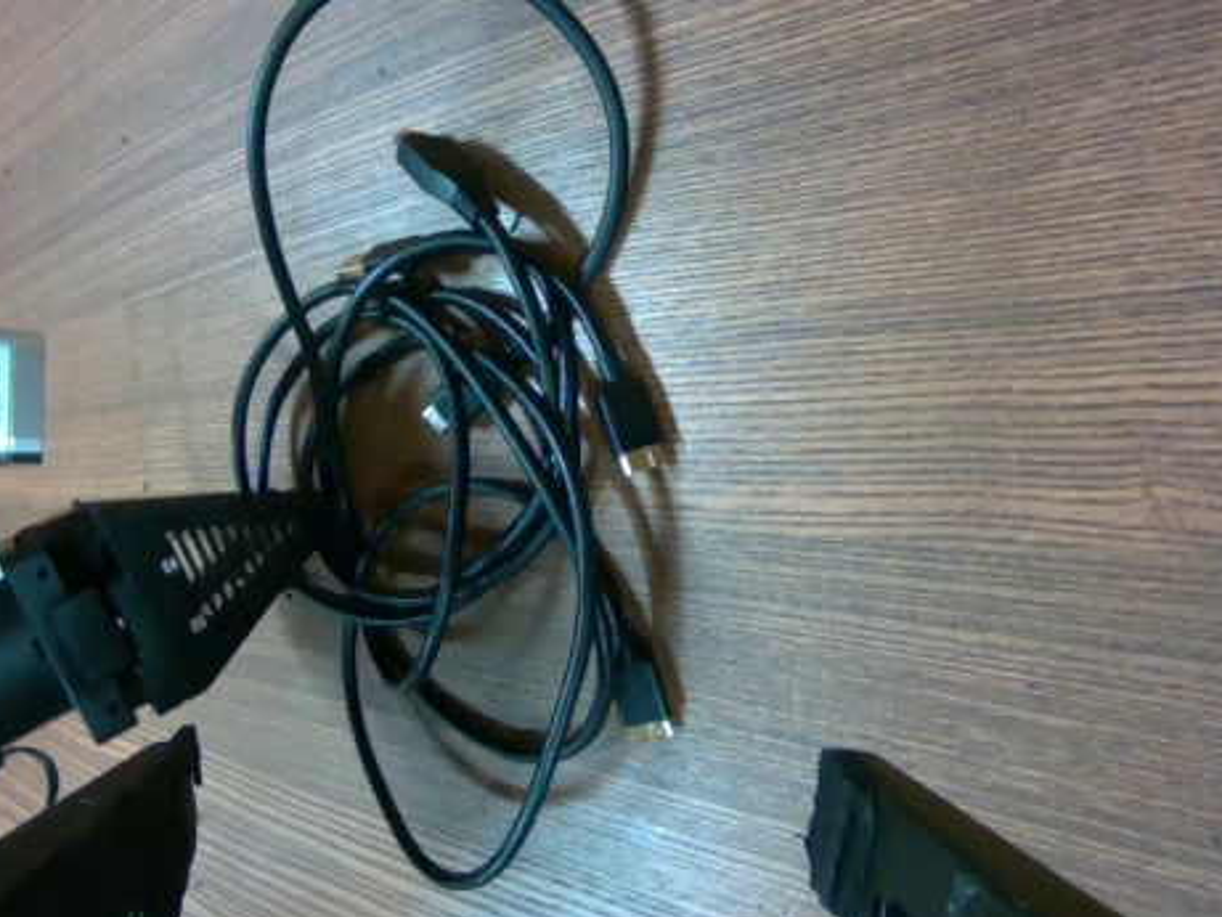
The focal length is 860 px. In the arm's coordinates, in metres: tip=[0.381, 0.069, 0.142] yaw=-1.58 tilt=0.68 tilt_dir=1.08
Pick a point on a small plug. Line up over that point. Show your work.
Small plug: pixel (626, 406)
Where the gripper would land: (868, 548)
Gap right in the picture ≈ -0.067 m
Gap up in the picture ≈ 0.033 m
Picture right, in the arm's axes = (cos(yaw), sin(yaw)) = (cos(-1.58), sin(-1.58)) = (-0.009, -1.000)
Picture up, in the arm's axes = (-sin(yaw), cos(yaw)) = (1.000, -0.009)
Move = gap right × picture right + gap up × picture up = -0.067 × (-0.009, -1.000) + 0.033 × (1.000, -0.009) = (0.034, 0.067) m
Target = tip + move = (0.381, 0.069) + (0.034, 0.067) = (0.415, 0.136) m
Length of the move = √(0.034² + 0.067²) = 0.075 m
Lined up to begin with (within 0.02 m)? 0.075 ≥ 0.02, so no
